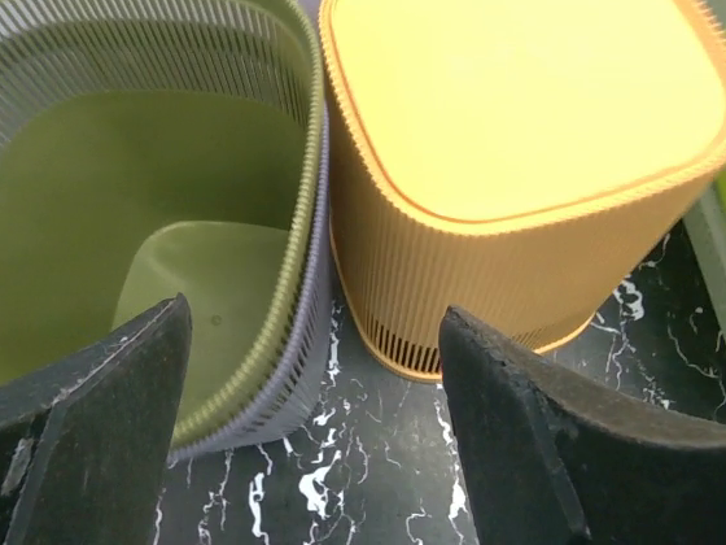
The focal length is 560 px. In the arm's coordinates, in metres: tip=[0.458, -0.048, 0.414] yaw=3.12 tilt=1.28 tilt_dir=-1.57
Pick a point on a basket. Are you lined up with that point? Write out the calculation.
Basket: pixel (56, 174)
Going straight down, the gripper lands at: (355, 432)
Error right in the image ≈ -0.210 m
Error up in the image ≈ 0.162 m
Image right, in the arm's axes = (cos(yaw), sin(yaw)) = (cos(3.12), sin(3.12)) = (-1.000, 0.022)
Image up, in the arm's axes = (-sin(yaw), cos(yaw)) = (-0.022, -1.000)
Move = error right × image right + error up × image up = -0.210 × (-1.000, 0.022) + 0.162 × (-0.022, -1.000) = (0.206, -0.167) m
New position = tip + move = (0.458, -0.048) + (0.206, -0.167) = (0.664, -0.215) m
Distance to move = √(0.206² + (-0.167)²) = 0.265 m
Lined up (within 0.02 m)? 0.265 ≥ 0.02, so no
